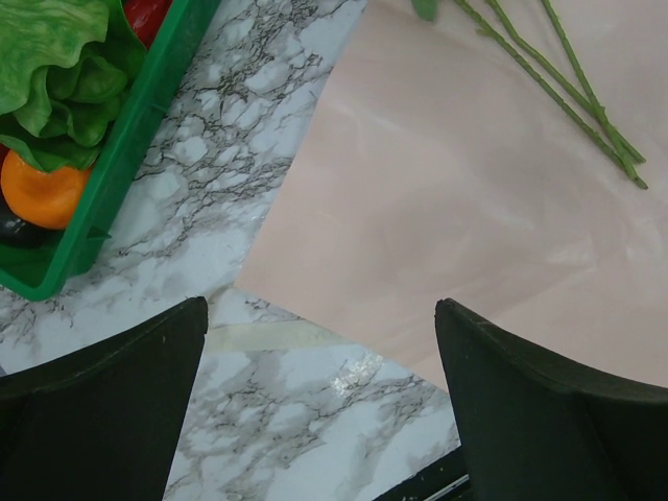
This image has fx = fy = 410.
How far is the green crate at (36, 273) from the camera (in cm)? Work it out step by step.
True size ≈ 26.9 cm
Edges: (19, 294), (206, 30)
Apparent size = √((206 - 19)² + (294 - 30)²) = 324 px
Depth = focal length · true size / apparent size = 410 · 26.9 / 324 = 34.0 cm
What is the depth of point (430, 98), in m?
0.340
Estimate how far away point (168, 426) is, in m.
0.116
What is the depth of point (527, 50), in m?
0.329
